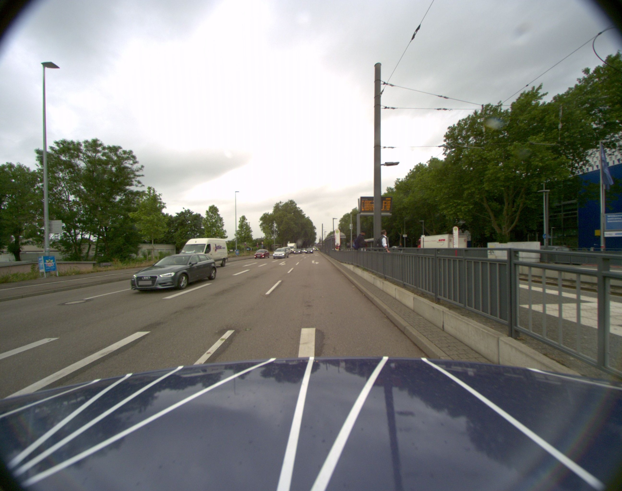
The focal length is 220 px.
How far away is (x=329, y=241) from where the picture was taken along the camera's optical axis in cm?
3092

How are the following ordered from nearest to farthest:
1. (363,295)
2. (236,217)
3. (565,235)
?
(363,295) → (236,217) → (565,235)

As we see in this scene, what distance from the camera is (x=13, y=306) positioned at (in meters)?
7.27

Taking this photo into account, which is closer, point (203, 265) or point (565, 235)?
point (203, 265)

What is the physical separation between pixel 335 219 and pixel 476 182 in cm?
2185

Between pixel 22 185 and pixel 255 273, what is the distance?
32077 millimetres

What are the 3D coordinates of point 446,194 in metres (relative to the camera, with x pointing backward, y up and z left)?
(-31.73, 7.81, -19.52)

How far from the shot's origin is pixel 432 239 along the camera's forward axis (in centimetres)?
3562

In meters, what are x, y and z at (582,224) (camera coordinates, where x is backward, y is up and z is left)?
(-42.06, 4.47, -52.00)

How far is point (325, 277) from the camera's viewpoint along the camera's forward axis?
11.2 m

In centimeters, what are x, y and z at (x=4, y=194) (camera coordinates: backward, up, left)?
(-2454, 599, 3454)

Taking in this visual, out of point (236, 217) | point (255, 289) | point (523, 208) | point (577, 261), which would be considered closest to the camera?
point (255, 289)

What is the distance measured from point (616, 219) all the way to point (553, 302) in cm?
3111

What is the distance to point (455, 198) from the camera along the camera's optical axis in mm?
34591

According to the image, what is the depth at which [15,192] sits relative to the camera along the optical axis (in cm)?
2462

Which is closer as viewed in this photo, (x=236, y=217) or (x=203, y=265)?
(x=203, y=265)

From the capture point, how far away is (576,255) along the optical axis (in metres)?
12.3

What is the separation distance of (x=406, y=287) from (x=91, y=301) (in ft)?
34.3

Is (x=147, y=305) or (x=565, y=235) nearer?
(x=147, y=305)

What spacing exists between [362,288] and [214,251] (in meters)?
14.7

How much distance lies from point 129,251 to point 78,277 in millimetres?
20887

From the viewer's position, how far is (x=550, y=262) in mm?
13755

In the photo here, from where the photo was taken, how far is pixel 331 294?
748cm
